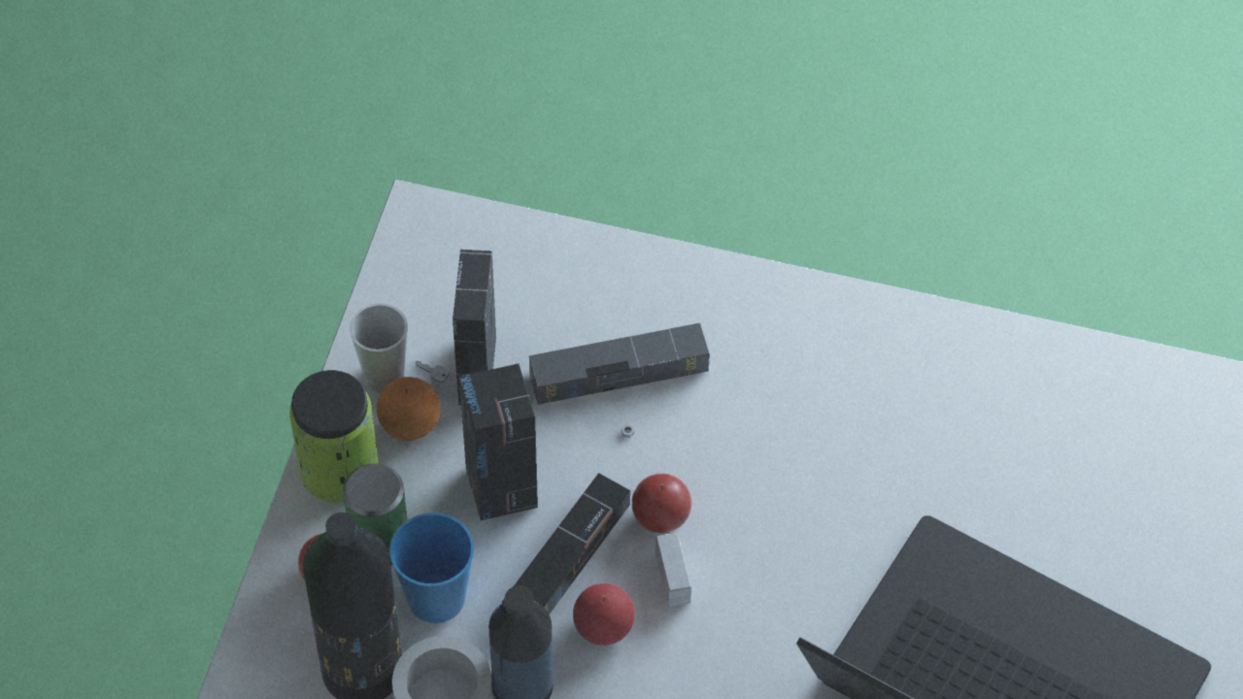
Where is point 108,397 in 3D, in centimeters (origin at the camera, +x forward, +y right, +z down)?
(408.9, -76.6, 7.2)

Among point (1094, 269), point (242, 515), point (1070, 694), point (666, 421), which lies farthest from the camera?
point (1094, 269)

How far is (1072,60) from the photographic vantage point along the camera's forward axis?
4466 millimetres

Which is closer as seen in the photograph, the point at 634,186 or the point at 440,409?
the point at 440,409

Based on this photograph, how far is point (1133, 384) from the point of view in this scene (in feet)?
10.386

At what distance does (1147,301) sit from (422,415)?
154.1cm

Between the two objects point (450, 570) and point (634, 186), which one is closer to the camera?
point (450, 570)

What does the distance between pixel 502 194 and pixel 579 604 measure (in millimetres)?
1463

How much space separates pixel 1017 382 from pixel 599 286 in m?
0.500

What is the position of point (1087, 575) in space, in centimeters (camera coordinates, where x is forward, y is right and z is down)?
(302.7, 51.4, 24.9)

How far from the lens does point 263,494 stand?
13.121ft

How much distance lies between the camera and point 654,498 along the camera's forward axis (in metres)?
3.006

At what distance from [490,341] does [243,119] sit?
4.603ft

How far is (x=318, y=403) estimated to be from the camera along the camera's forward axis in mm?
2965

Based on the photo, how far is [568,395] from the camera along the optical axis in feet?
10.304

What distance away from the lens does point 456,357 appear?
120.36 inches

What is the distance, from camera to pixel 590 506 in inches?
119.27
